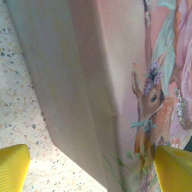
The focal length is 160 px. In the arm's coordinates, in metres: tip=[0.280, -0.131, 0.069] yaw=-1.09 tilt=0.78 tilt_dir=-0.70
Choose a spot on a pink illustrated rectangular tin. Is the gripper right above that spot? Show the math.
Pink illustrated rectangular tin: at (121, 80)
Going straight down, the gripper lands at: (90, 152)
Offset right in the image ~ -0.006 m (measured in the arm's xy plane; from this camera angle, the point appears right of the landing spot)
Offset up in the image ~ 0.046 m
Image right, in the arm's axes = (cos(yaw), sin(yaw)) = (cos(-1.09), sin(-1.09)) = (0.462, -0.887)
Image up, in the arm's axes = (-sin(yaw), cos(yaw)) = (0.887, 0.462)
Move = offset right * image right + offset up * image up = -0.006 * (0.462, -0.887) + 0.046 * (0.887, 0.462) = (0.038, 0.027) m
Goal = tip + move = (0.280, -0.131) + (0.038, 0.027) = (0.318, -0.104) m
Distance to move = sqrt(0.038**2 + 0.027**2) = 0.047 m
Lined up (within 0.02 m)? 0.047 >= 0.02, so no
